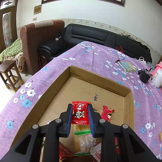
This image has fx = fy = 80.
(1) The red candy packet at (80, 114) and the shallow cardboard tray at (50, 89): which one is nearer to the camera?
Solution: red candy packet
(2) i need the depth for the purple floral cloth at (75, 58)
Give it in cm. A rough figure will do. Just the number.
Solution: 33
(3) Tell me how far into the scene the spot at (51, 50) sits, measured from the camera. Give it in cm. A rough figure will do. Just the number.
Solution: 101
(4) Along the viewing direction, how far away is the spot at (38, 64), in cm? A rough figure will do. Just the number.
Solution: 117
(5) Give the depth of the spot at (68, 144) relative to the camera. Give it in cm. A rough figure will do. Just the number.
Solution: 11
